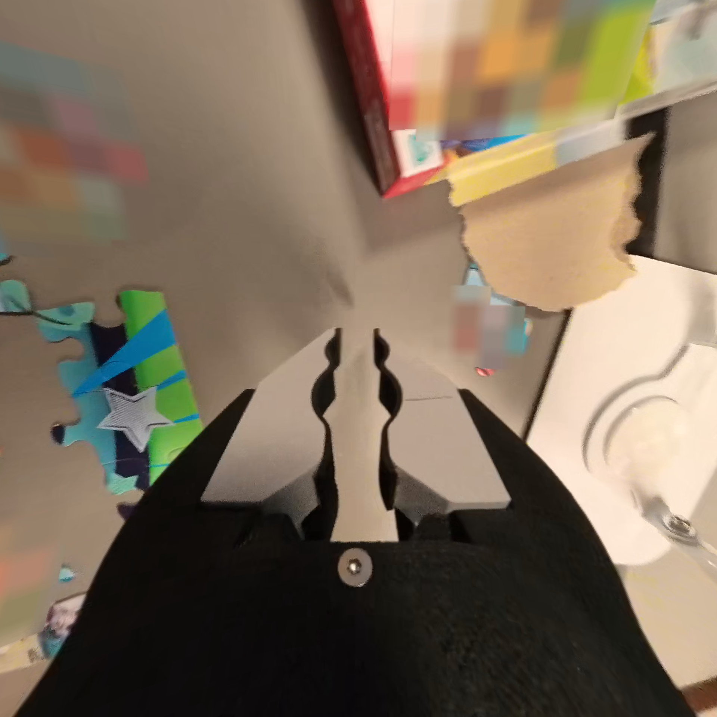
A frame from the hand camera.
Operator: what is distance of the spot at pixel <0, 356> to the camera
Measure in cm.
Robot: 15.0
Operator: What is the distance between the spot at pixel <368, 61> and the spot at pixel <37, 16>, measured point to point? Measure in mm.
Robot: 134
